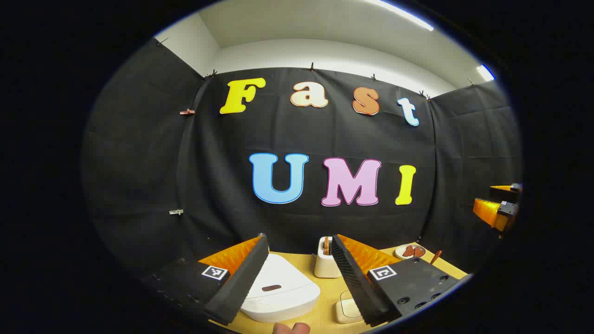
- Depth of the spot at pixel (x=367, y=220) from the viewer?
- It's roughly 30.1 inches from the lens.
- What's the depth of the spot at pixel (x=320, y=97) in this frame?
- Close to 32.4 inches.
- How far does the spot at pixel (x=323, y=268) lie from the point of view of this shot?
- It's roughly 17.9 inches from the lens.
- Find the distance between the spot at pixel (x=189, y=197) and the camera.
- Roughly 29.5 inches.
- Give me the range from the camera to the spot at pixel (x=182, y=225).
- Estimated at 27.1 inches.
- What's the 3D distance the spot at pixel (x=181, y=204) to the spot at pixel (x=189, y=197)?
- Approximately 3.2 inches.
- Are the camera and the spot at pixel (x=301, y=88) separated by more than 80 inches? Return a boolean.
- False
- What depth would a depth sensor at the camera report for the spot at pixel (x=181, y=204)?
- Roughly 28.2 inches from the viewpoint.
